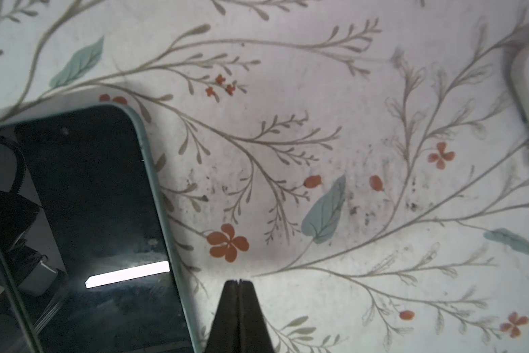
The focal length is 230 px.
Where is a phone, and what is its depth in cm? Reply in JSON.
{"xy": [60, 172], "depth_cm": 9.2}
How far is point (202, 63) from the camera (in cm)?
9.7
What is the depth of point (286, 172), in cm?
10.6
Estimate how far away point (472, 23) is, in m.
0.100
